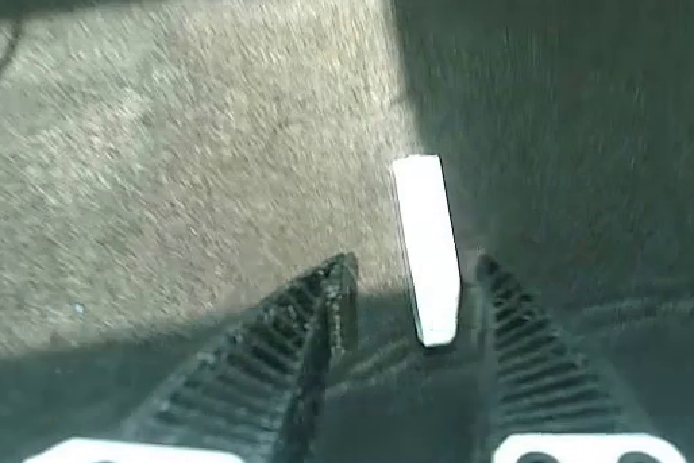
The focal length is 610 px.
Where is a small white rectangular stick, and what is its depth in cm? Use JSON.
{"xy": [427, 307], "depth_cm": 22.2}
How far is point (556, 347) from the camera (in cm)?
10.1
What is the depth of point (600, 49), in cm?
25.0
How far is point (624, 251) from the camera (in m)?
0.237
